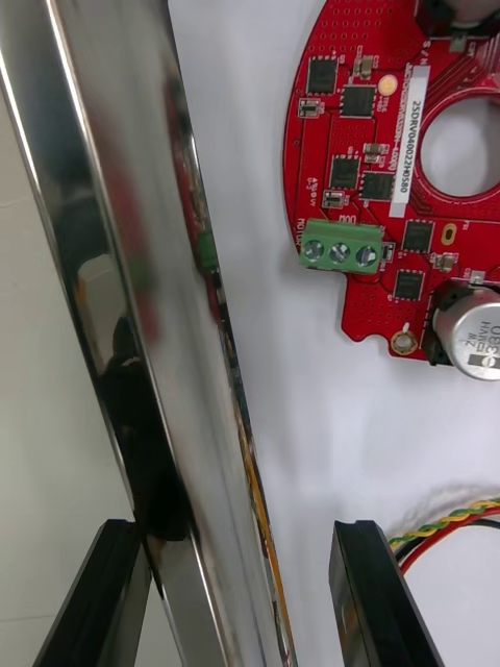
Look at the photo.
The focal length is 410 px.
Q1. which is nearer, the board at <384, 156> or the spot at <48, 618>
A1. board at <384, 156>

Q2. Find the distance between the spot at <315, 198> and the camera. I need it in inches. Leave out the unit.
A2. 3.5

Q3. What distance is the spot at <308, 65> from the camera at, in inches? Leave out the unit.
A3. 3.2

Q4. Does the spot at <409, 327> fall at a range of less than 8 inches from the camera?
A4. Yes.

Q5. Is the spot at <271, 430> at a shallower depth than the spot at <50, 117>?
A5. No.

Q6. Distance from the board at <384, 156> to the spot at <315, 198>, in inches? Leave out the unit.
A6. 0.6

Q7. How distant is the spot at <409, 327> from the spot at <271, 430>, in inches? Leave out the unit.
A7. 1.7

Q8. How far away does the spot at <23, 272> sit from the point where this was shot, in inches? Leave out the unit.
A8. 4.0

